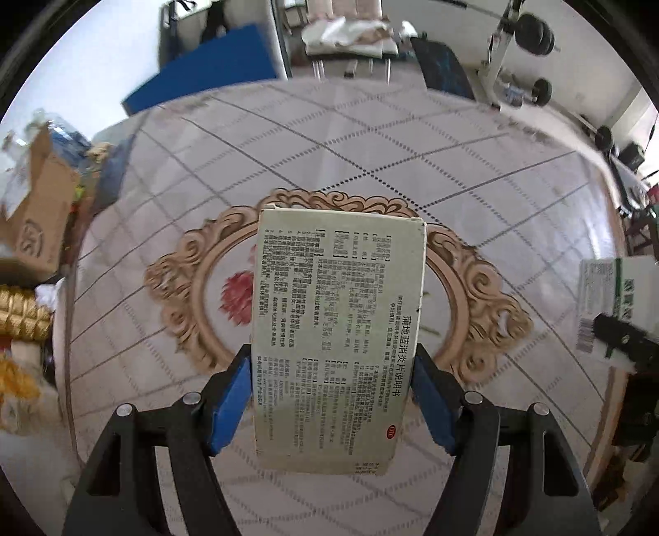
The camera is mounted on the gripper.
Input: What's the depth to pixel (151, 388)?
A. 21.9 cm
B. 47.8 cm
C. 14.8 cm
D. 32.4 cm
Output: A
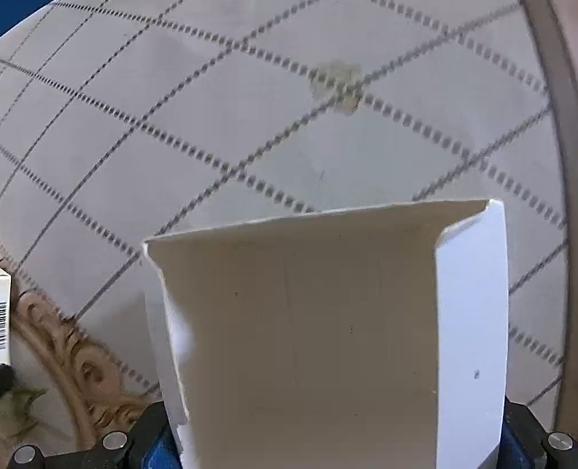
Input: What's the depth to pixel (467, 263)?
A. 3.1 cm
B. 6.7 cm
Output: B
